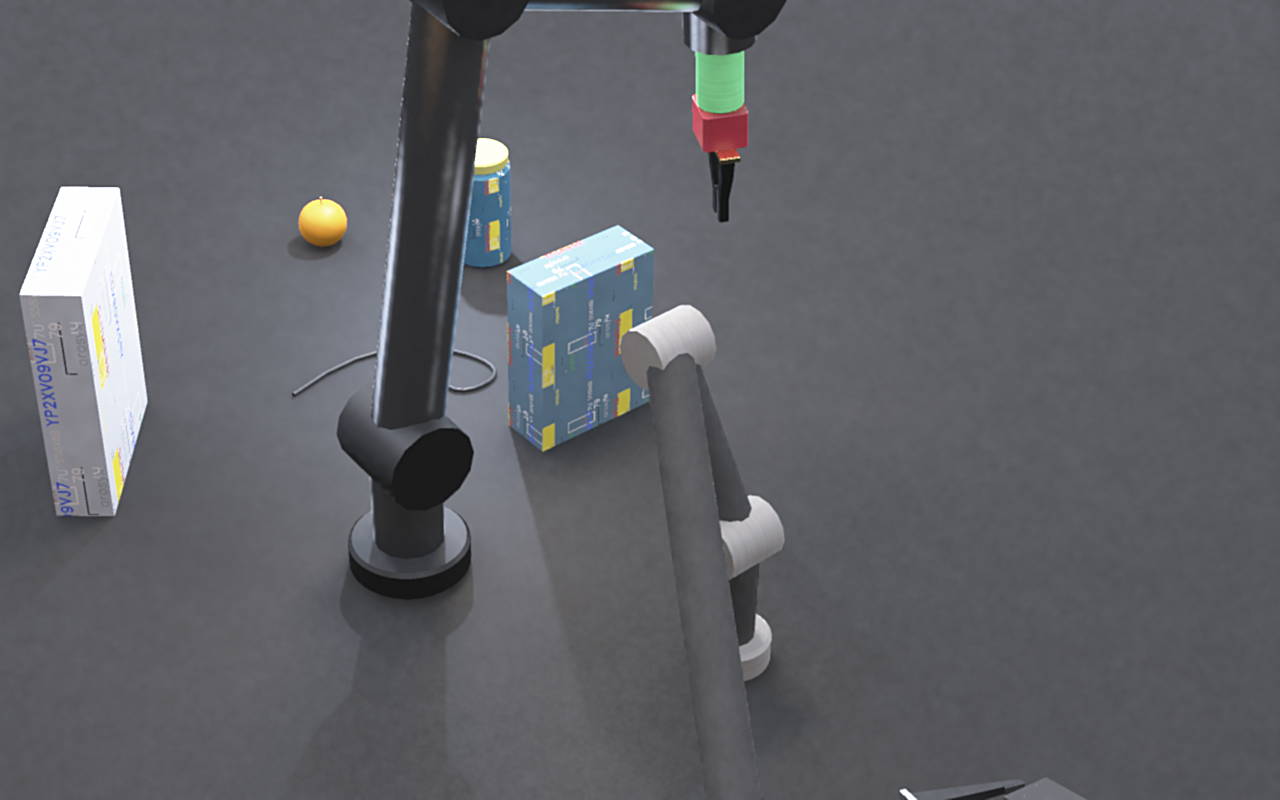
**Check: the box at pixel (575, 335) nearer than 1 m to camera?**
no

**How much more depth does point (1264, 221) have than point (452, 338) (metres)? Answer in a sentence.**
It's 0.75 m farther away.

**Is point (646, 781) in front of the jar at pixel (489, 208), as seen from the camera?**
yes

